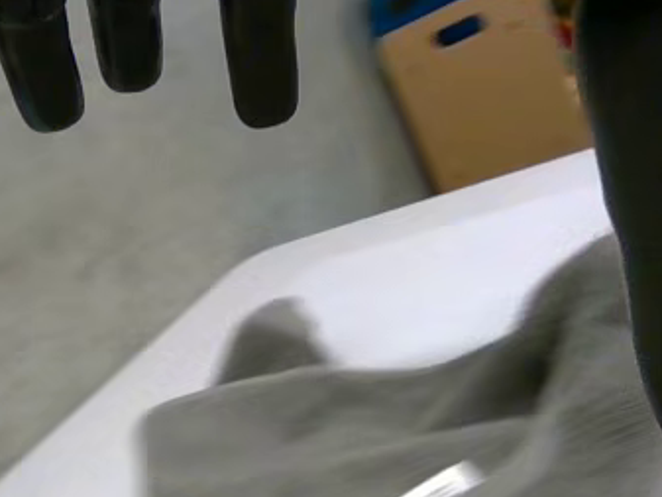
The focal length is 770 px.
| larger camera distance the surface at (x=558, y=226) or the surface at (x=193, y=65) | The surface at (x=193, y=65). |
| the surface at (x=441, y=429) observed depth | 14.8 inches. |
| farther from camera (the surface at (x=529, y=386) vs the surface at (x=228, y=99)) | The surface at (x=228, y=99). |
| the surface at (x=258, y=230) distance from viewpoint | 41.3 inches. |
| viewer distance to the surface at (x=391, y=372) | 17.2 inches. |
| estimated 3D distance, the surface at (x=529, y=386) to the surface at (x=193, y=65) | 30.4 inches. |
